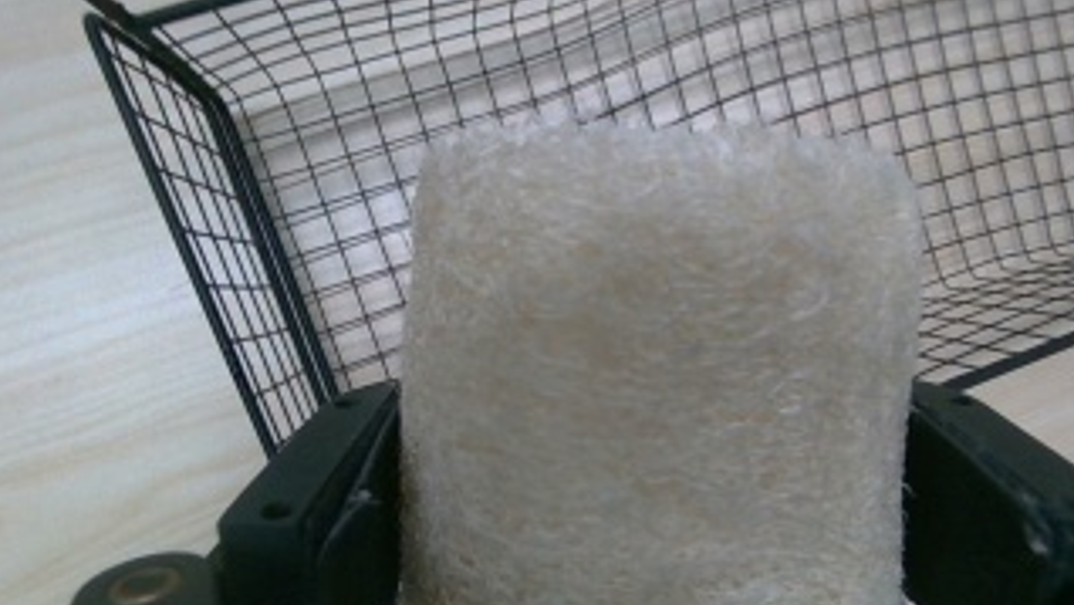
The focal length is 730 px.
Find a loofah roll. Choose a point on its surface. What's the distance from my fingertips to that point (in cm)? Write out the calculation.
Where the fingertips would meet: at (641, 424), depth ≈ 11.2 cm
Loofah roll: at (660, 339), depth ≈ 6.7 cm
Forward = object depth − fingertip depth = 6.7 − 11.2 = -4.5 cm
Right of the fingertips ≈ -0.3 cm
Down from the fingertips ≈ -1.0 cm
Distance = √(forward² + right² + down²) = √((-4.5)² + (-0.3)² + (-1.0)²) = 4.6 cm
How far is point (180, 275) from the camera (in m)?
0.233
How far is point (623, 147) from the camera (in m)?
0.065
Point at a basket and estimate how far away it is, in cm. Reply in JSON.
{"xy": [1072, 99], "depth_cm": 28.8}
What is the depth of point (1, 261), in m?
0.223
